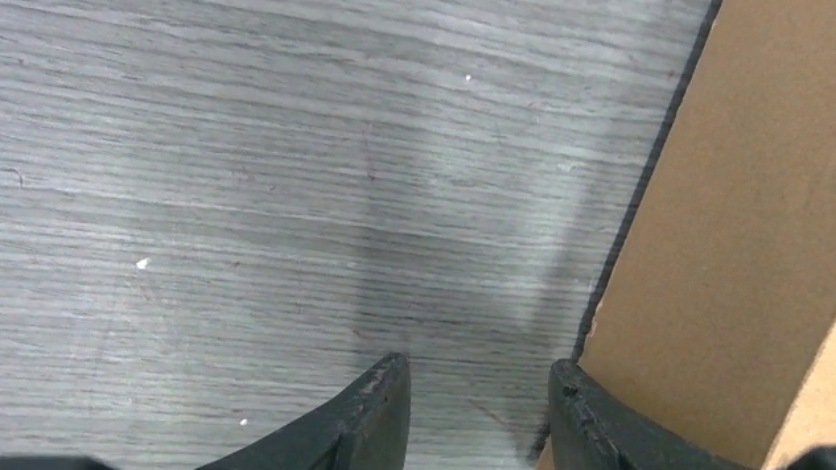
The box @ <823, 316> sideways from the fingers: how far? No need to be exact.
Right: 7 cm.
